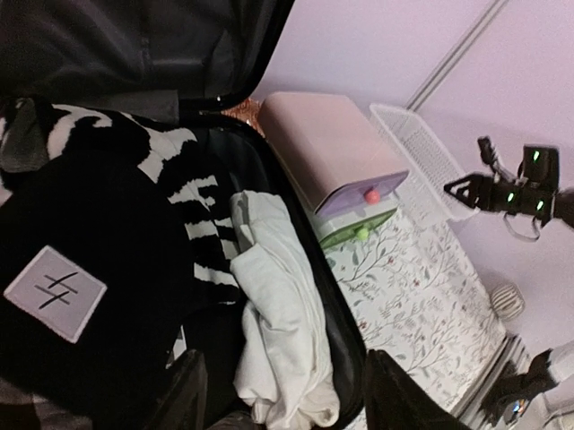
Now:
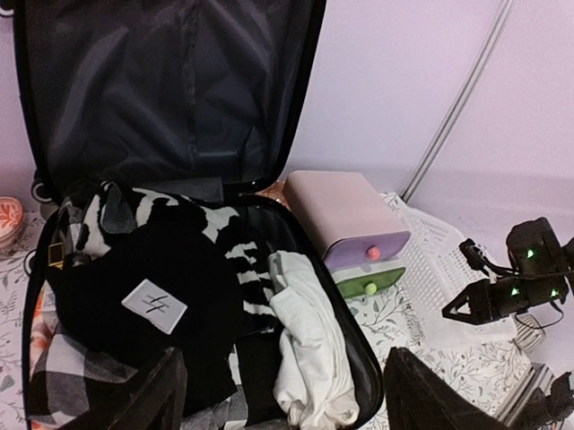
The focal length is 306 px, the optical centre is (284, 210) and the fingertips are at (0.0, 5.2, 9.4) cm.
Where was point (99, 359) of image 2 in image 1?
out of view
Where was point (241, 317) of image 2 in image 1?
[190, 289]
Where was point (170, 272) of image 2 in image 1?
[87, 231]
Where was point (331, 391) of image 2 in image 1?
[307, 387]
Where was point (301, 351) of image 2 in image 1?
[271, 335]
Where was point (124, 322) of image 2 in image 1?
[7, 329]
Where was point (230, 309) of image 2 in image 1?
[174, 284]
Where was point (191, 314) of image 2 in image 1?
[112, 300]
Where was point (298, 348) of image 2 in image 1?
[266, 330]
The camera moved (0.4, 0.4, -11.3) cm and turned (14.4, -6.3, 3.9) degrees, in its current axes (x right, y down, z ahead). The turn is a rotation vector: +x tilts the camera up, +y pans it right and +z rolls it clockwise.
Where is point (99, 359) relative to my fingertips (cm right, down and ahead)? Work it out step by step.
Same point in image 1: out of view, so can't triangulate
Depth ~ 21.6 cm
Right of the camera ~ -16.5 cm
Down from the camera ~ 13.3 cm
Offset = (right, down, depth) - fingertips = (-16.5, 13.3, 21.6) - (0.0, 5.2, 9.4) = (-16.5, 8.1, 12.2) cm
Would the fingertips close on that exact spot? no
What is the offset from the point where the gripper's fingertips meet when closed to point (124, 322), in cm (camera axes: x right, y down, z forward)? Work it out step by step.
Same point in image 1: (7, 329)
Lens distortion: too large to triangulate
Depth ~ 21.2 cm
Right of the camera ~ -12.8 cm
Down from the camera ~ 9.0 cm
Offset = (right, down, depth) - fingertips = (-12.8, 9.0, 21.2) - (0.0, 5.2, 9.4) = (-12.8, 3.8, 11.8) cm
Would the fingertips close on that exact spot? no
